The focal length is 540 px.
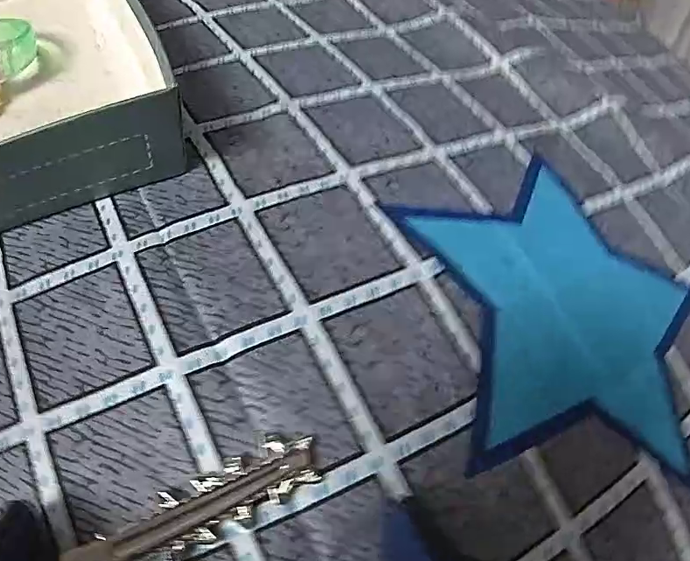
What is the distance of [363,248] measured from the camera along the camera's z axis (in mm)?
166

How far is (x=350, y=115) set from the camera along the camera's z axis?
203mm

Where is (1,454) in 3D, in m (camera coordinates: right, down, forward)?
(-0.085, 0.042, 0.109)

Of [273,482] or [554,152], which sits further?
[554,152]

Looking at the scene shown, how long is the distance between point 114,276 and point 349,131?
10.2 cm

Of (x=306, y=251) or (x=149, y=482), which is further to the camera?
(x=306, y=251)

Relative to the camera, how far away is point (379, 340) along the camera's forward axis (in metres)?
0.148

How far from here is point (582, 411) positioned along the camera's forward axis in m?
0.148

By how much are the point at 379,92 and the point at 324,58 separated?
32 millimetres

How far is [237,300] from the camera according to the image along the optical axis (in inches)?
5.77

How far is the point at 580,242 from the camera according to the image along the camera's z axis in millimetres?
187

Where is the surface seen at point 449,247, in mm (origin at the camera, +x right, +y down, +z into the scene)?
(34, -11, 172)

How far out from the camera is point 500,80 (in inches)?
9.52

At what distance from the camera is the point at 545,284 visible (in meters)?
0.172

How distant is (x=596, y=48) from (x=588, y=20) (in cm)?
4.9

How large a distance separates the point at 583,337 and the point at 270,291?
0.101 meters

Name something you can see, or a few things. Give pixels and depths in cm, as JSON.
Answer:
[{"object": "blue star", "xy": [558, 314], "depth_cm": 16.6}, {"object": "silver hair clip", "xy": [199, 515], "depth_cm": 11.1}, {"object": "grey-green tray", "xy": [51, 183], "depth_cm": 14.5}]

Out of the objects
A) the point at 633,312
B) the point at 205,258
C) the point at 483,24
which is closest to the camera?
the point at 205,258
